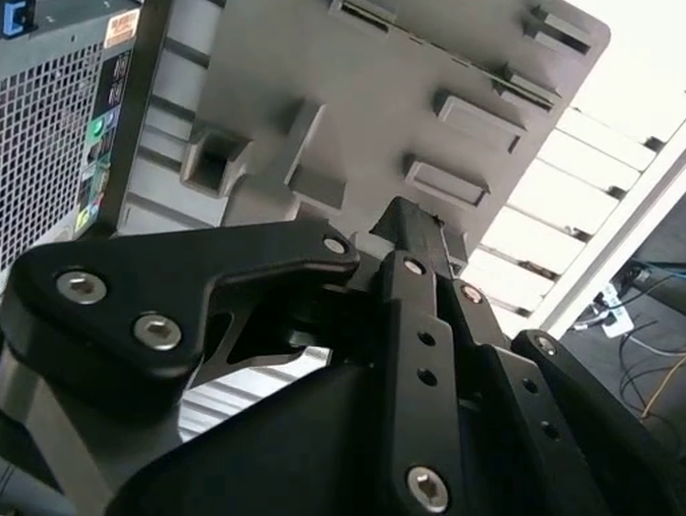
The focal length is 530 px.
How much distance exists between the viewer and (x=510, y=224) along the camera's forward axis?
0.381 m

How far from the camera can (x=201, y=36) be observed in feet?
1.091

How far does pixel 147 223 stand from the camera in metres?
0.410

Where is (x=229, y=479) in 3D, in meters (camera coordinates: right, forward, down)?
(-0.013, 0.064, 0.026)

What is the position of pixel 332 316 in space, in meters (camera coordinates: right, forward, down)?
(-0.002, 0.115, 0.013)

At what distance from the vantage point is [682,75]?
318mm

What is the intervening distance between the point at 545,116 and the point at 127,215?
304 mm

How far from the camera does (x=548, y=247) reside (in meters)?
0.390

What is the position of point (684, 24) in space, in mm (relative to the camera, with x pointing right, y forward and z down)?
(205, 302, -140)

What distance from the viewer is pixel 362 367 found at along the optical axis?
0.093m

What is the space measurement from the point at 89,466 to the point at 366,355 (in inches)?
2.00

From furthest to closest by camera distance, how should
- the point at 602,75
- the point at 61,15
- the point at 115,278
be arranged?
the point at 602,75 > the point at 61,15 > the point at 115,278

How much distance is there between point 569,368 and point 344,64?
262mm

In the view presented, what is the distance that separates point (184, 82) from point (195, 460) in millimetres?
329

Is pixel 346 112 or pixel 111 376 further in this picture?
pixel 346 112

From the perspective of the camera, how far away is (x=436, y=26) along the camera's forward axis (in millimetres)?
309

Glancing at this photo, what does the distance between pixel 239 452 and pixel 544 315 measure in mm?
397

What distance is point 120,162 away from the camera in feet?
1.193

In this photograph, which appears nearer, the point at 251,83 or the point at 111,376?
the point at 111,376

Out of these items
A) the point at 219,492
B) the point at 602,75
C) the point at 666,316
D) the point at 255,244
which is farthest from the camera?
the point at 666,316

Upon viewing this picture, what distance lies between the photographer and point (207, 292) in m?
0.088

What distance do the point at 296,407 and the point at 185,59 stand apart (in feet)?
1.037

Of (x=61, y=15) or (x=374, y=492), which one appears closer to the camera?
(x=374, y=492)
